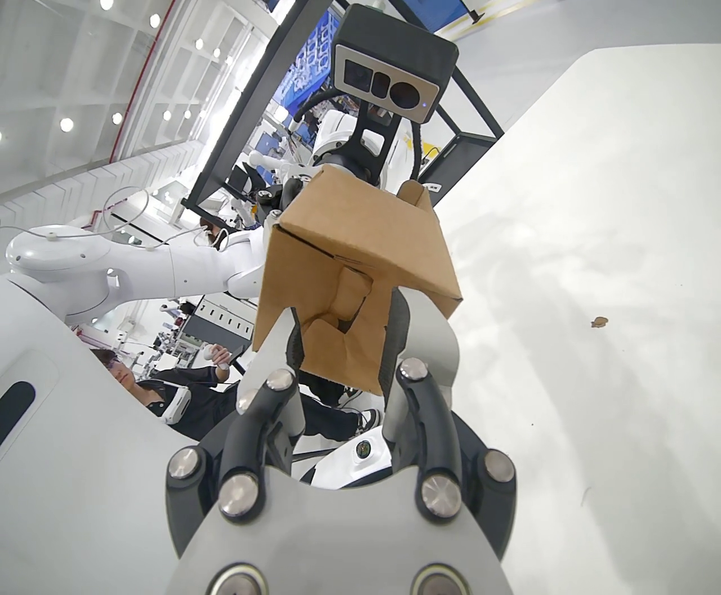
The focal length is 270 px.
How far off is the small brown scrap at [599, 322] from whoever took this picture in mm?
It's about 249 millimeters away.
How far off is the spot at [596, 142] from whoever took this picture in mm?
It's about 336 millimeters away.
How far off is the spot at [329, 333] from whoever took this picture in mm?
It's about 146 millimeters away.
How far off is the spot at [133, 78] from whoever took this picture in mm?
It's about 3785 millimeters away.
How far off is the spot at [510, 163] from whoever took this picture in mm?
It's about 455 millimeters away.
